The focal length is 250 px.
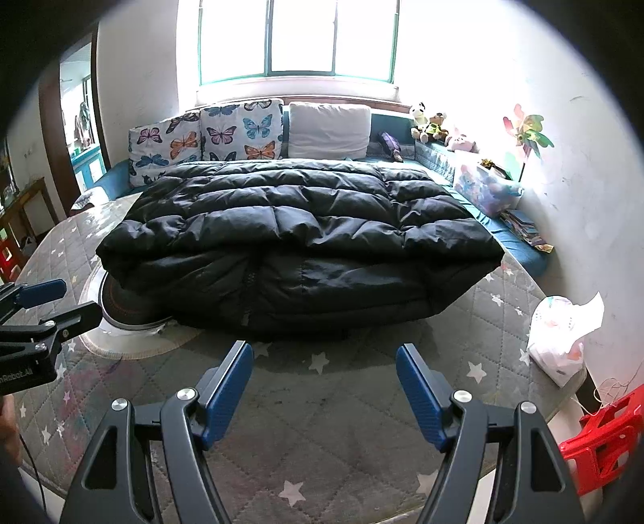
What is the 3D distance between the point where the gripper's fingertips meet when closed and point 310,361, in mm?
84

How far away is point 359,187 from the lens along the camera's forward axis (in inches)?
10.15

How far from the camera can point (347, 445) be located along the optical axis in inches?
5.91

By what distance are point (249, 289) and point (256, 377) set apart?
75 millimetres

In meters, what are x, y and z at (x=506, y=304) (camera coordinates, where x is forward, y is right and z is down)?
(0.255, 0.238, 0.035)

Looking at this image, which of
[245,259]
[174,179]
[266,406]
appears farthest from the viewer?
[174,179]

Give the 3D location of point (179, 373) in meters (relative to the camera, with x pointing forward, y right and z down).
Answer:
(0.185, -0.132, 0.088)

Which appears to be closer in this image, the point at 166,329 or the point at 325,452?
the point at 325,452

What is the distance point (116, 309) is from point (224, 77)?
2733mm

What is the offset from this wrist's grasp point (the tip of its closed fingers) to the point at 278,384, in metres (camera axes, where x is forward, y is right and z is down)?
(0.058, -0.038, 0.051)

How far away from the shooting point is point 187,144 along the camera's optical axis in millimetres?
1378

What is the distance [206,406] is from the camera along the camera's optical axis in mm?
64

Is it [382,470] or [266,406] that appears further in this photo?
[266,406]

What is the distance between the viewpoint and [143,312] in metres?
0.232

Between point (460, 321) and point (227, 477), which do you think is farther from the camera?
point (460, 321)

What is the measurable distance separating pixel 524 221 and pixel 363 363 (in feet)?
4.136

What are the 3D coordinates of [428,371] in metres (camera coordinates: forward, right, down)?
(0.084, 0.040, 0.036)

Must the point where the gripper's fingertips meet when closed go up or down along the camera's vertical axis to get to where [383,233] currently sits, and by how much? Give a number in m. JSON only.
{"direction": "up", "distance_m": 0.075}

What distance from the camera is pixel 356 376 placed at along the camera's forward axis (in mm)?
195

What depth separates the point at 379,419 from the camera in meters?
0.166

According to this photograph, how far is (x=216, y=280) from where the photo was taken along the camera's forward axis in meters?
0.195

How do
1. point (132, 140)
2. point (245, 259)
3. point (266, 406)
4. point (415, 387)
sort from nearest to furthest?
point (415, 387) < point (266, 406) < point (245, 259) < point (132, 140)

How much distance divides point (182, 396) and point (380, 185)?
272 mm

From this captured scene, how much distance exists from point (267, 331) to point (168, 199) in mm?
203

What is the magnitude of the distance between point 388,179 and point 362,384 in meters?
0.237

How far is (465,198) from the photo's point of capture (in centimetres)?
115.8

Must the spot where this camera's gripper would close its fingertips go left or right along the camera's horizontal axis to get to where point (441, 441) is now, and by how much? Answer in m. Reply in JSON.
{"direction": "right", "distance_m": 0.034}
